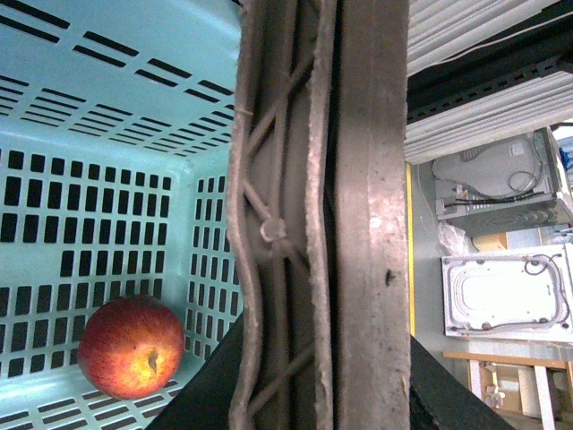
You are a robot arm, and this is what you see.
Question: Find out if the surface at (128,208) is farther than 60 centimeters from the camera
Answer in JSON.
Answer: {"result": false}

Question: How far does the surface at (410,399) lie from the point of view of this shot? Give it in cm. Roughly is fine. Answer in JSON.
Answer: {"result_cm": 7}

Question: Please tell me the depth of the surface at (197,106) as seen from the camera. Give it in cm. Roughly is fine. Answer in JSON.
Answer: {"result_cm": 22}

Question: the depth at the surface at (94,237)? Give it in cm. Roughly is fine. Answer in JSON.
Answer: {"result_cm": 29}

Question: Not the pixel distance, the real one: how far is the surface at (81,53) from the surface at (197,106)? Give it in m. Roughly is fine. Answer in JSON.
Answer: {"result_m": 0.07}

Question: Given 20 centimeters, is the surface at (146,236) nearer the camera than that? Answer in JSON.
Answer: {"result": false}

